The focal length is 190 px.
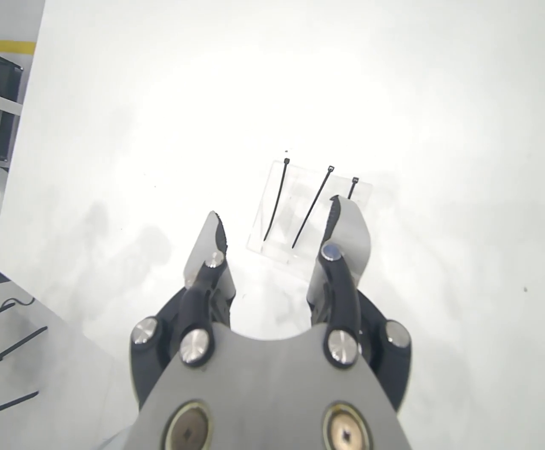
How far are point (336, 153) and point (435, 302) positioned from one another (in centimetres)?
17.7

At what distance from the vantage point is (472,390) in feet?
0.563

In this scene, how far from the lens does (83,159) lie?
1.033 feet

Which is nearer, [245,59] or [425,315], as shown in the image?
[425,315]

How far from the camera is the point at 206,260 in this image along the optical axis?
89 millimetres

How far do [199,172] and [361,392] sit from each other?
272 mm

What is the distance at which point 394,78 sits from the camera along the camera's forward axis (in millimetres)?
194

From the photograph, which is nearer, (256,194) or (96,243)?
(256,194)

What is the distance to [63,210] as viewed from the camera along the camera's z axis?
328mm

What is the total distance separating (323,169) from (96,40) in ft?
1.399

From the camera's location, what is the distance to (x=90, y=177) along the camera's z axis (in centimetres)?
31.1

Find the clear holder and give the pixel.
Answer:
(273,244)

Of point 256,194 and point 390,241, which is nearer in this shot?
point 390,241

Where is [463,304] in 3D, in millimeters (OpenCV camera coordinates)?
(164, 88, 176)

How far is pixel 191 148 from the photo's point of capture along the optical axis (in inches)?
10.33

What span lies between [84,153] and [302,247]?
0.391 metres

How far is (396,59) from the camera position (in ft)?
0.635

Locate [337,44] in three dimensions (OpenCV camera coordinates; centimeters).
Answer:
(5.6, -18.3, 20.9)
